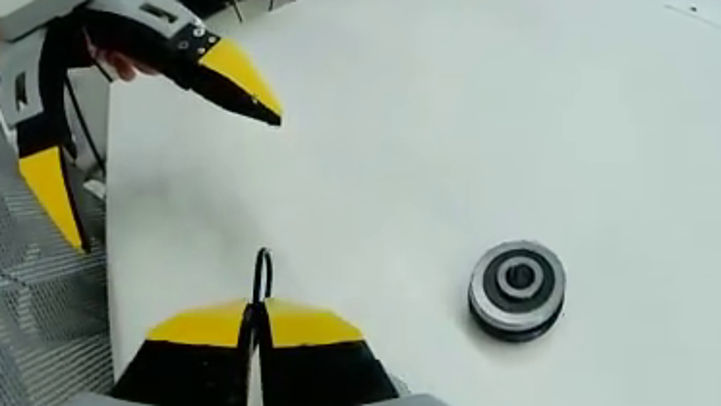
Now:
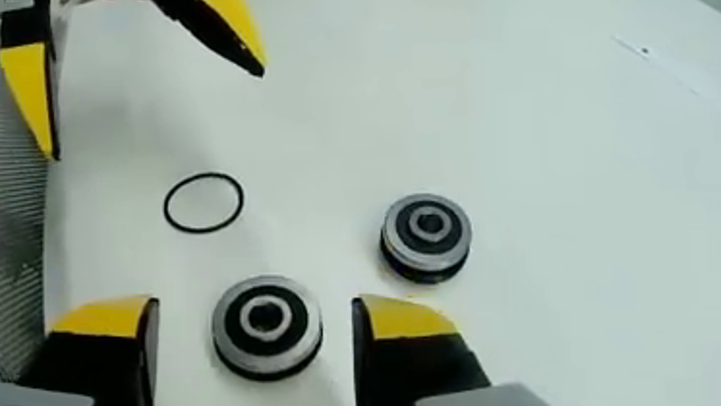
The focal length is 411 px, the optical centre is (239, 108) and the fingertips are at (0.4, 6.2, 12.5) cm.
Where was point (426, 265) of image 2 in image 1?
[519, 325]
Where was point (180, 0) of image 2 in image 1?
[187, 70]
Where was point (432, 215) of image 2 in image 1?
[521, 266]
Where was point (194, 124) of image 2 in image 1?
[239, 190]
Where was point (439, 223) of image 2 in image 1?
[530, 274]
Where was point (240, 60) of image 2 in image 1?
[257, 115]
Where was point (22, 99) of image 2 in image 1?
[47, 205]
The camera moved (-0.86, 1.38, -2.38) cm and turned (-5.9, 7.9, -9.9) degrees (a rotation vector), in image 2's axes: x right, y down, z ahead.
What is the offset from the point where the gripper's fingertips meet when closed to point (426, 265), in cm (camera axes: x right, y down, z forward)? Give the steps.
In image 1: (519, 325)
Lens distortion: too large to triangulate
Depth by eye ≈ 15.0 cm
Right of the camera ≈ 7.8 cm
Down from the camera ≈ 6.5 cm
Offset = (right, down, depth) − fingertips = (7.8, 6.5, 15.0) − (0.4, 6.2, 12.5) = (7.4, 0.3, 2.5) cm
Would closing now pinch that exact spot? no
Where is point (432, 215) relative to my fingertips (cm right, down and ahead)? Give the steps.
In image 1: (521, 266)
Lens distortion: too large to triangulate
Depth by eye ≈ 16.7 cm
Right of the camera ≈ 8.7 cm
Down from the camera ≈ 4.8 cm
Offset = (right, down, depth) − fingertips = (8.7, 4.8, 16.7) − (0.4, 6.2, 12.5) = (8.3, -1.4, 4.2) cm
Would closing now pinch that exact spot? no
